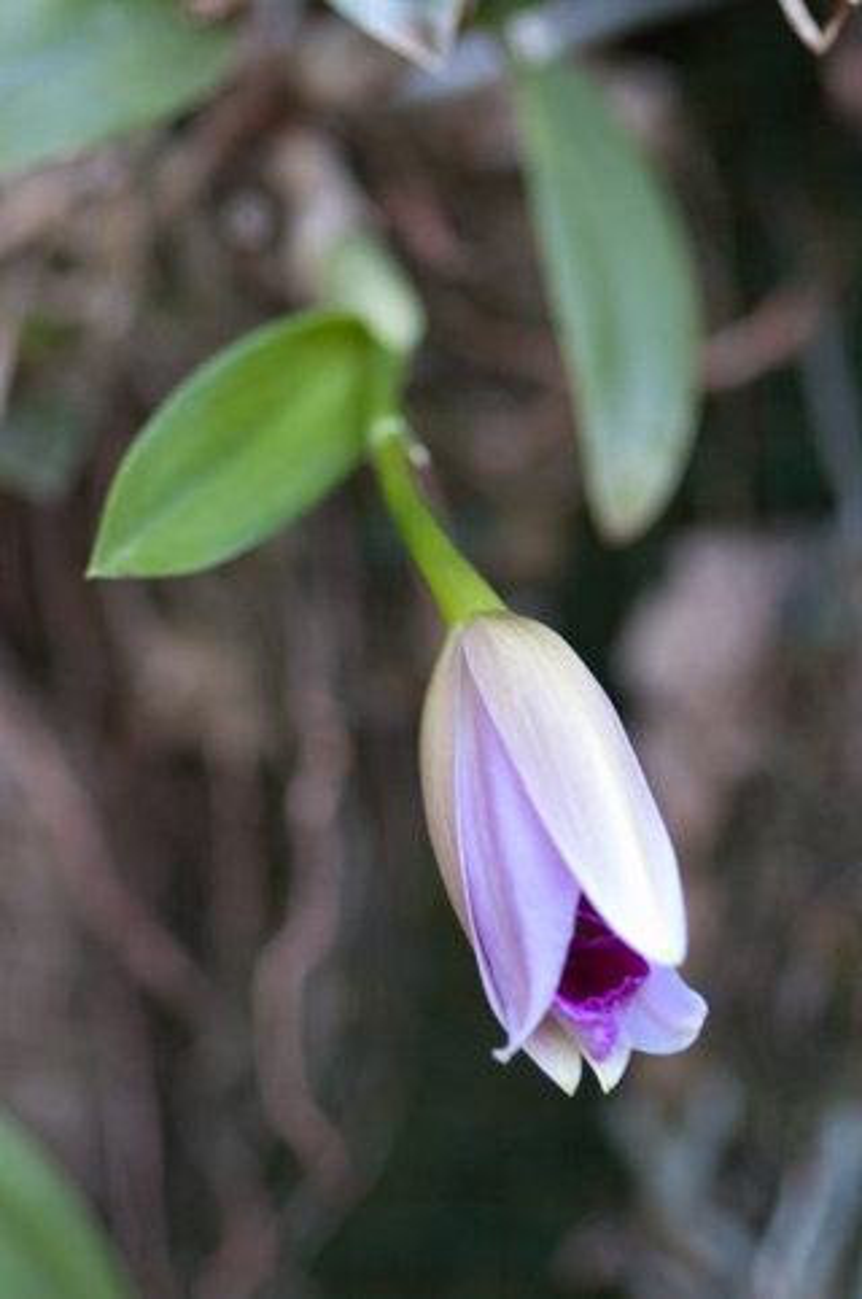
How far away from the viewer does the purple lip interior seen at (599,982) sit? About 0.224 m.
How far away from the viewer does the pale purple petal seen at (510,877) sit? About 0.222 m.
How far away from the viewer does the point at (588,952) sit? About 0.226 m.
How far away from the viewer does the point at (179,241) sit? About 0.377 m.
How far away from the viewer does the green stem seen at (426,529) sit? About 0.253 m.
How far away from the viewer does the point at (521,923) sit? About 0.218 m.
